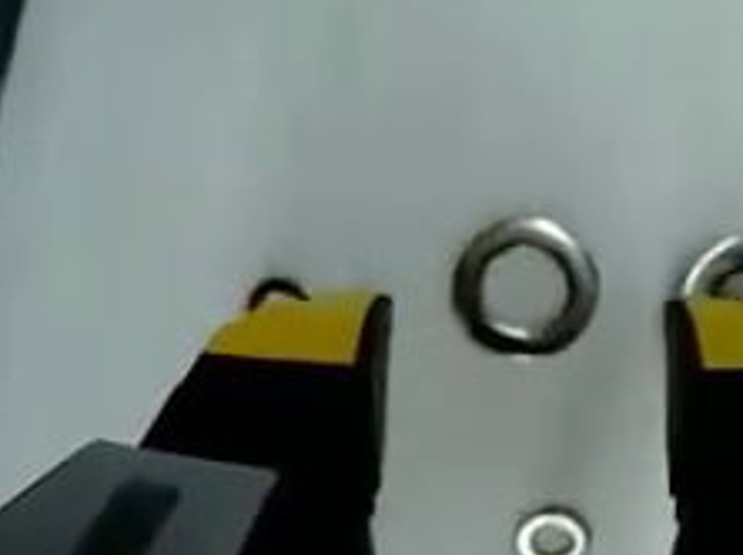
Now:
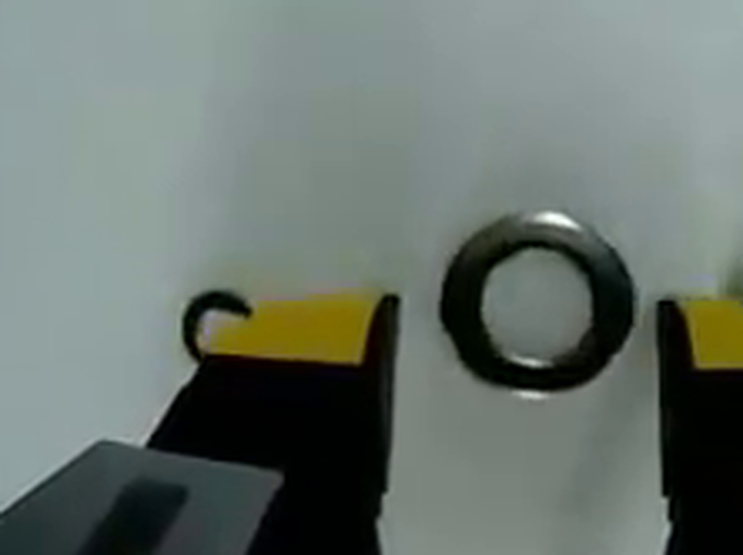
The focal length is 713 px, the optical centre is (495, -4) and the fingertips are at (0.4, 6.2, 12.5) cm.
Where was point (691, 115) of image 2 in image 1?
[647, 146]
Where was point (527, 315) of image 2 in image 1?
[516, 296]
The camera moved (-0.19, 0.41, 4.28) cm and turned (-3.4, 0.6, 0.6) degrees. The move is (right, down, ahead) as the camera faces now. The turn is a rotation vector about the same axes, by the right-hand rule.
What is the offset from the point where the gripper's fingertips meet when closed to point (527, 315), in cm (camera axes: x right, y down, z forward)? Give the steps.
Match in image 1: (516, 296)
Lens distortion: significant, but it mostly cancels in the depth
Corrected for the turn = (516, 296) rotated by (3.4, -0.6, -0.6) degrees = (511, 247)
Parallax in y = 247 − 315 = -68 px
Pixels from centre = 247 − (-4) = 251 px
Depth = (focal length × move down − pixels from centre × move ahead) / parallax = (713 × 0.41 − 251 × 4.28) / (-68) = (292.33 − 1074.28) / (-68) = -781.95 / (-68) = 11.5 cm
Right of the camera ≈ 0.5 cm
Down from the camera ≈ 5.5 cm
Offset = (right, down, depth) − fingertips = (0.5, 5.5, 11.5) − (0.4, 6.2, 12.5) = (0.1, -0.7, -1.0) cm
Between the fingers? yes
